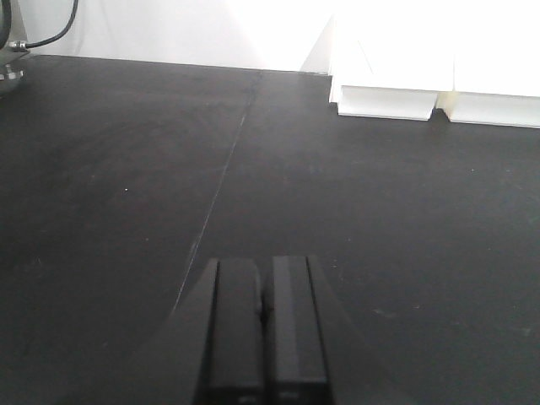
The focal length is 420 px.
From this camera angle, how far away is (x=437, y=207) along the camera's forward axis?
0.429 meters

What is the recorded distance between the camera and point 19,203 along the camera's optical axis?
1.357ft

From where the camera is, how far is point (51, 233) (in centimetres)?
37.7

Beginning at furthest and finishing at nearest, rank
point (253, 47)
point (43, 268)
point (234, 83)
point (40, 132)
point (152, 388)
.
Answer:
point (253, 47) → point (234, 83) → point (40, 132) → point (43, 268) → point (152, 388)

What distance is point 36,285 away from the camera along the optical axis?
324 millimetres

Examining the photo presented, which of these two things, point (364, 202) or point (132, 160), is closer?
point (364, 202)

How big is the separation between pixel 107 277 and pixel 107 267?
0.011m

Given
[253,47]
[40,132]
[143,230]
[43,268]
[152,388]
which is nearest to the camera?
[152,388]

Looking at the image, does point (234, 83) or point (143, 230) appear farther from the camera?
point (234, 83)

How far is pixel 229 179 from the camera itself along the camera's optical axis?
1.524ft

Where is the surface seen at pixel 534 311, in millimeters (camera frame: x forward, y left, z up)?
(317, -209, -97)

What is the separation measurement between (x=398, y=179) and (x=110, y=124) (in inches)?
15.18

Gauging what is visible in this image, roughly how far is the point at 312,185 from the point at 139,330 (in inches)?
9.49

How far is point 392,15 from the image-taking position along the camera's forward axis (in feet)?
2.354

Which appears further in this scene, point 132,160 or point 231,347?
point 132,160

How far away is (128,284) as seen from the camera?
0.328 m

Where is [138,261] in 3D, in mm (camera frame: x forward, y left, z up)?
(350, 102, -65)

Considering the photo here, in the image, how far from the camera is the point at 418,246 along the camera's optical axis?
0.377 metres

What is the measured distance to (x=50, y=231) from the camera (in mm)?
380

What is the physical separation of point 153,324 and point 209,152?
261 mm

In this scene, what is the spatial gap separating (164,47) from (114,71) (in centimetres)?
10.8

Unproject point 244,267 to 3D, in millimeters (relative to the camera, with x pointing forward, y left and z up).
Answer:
(103, 4, -21)

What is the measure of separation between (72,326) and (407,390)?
224 millimetres
